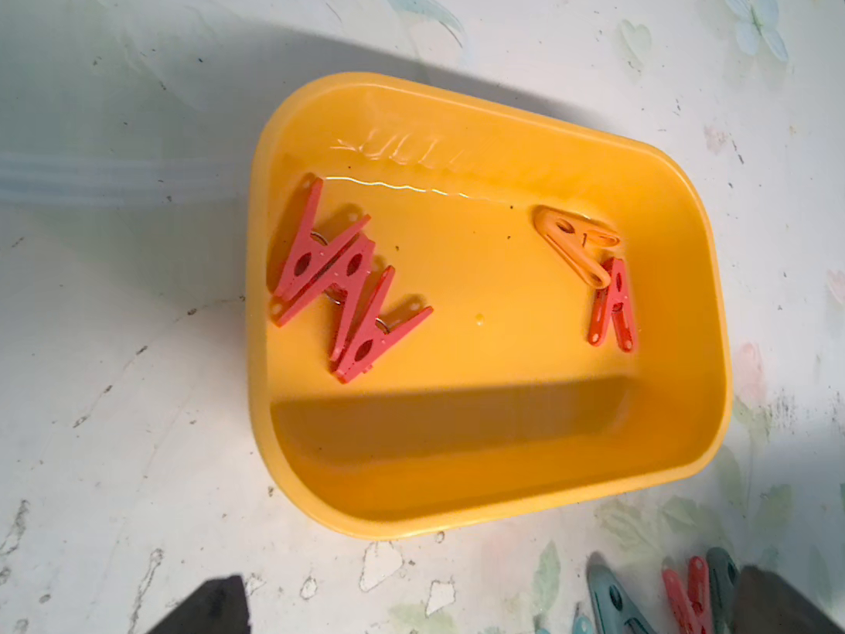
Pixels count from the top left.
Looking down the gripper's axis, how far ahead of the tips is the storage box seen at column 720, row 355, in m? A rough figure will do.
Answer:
0.18 m
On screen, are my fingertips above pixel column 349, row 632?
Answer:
yes
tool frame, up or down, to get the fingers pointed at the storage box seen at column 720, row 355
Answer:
down
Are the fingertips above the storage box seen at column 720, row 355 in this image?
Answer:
no
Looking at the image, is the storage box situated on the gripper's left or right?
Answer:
right
